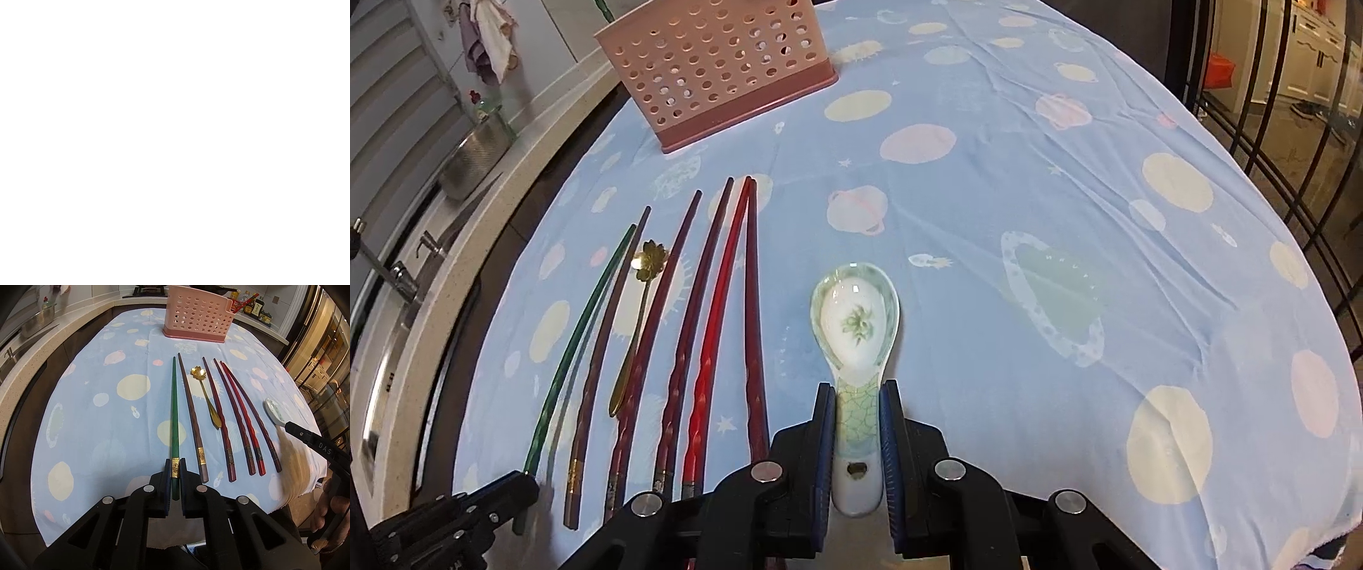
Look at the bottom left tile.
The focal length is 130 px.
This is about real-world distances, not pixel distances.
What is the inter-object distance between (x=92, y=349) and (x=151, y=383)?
19.6 centimetres

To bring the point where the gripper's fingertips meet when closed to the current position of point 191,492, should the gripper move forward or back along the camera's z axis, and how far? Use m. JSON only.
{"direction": "back", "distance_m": 0.058}

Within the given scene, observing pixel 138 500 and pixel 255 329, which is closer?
pixel 138 500

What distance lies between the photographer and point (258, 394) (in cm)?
22.9

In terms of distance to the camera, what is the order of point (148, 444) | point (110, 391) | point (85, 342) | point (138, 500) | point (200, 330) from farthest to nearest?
1. point (85, 342)
2. point (200, 330)
3. point (110, 391)
4. point (148, 444)
5. point (138, 500)

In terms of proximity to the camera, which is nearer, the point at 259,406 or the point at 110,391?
the point at 110,391

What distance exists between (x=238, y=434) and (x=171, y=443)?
95 mm

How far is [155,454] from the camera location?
0.143 m

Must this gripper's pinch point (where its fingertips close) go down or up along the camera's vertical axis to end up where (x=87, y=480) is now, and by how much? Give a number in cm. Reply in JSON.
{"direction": "down", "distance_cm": 2.3}

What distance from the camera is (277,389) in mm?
262

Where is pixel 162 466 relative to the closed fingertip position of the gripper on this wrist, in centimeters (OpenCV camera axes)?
(-1.3, 0.7, 0.7)

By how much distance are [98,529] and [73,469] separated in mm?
114

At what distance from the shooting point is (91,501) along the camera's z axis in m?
0.105

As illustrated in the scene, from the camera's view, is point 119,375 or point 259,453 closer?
point 259,453

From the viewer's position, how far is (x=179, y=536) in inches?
4.03

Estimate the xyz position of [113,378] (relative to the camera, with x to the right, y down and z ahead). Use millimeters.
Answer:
(-100, -79, 190)

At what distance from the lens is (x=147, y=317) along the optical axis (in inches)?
14.57

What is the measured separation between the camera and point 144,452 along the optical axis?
0.465 feet

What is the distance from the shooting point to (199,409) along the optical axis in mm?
183

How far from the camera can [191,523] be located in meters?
0.111

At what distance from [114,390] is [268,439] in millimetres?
246

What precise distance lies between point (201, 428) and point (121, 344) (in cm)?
26.1

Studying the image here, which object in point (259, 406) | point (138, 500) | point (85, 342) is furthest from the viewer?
point (85, 342)

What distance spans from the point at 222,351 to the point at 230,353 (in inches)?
1.05

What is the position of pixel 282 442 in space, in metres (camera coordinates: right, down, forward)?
(0.189, 0.028, 0.179)

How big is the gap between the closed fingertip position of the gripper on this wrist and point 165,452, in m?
0.020

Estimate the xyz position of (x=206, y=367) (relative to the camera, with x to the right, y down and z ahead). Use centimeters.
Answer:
(6.0, -11.5, 23.7)
